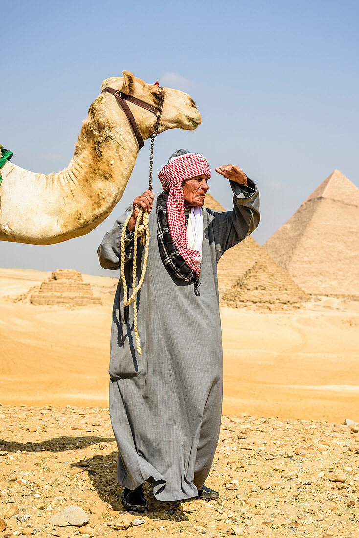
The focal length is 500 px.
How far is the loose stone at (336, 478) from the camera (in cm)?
324.1
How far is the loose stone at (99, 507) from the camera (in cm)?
261.7
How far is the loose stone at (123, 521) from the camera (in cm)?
240.2
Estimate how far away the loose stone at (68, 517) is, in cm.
244.7
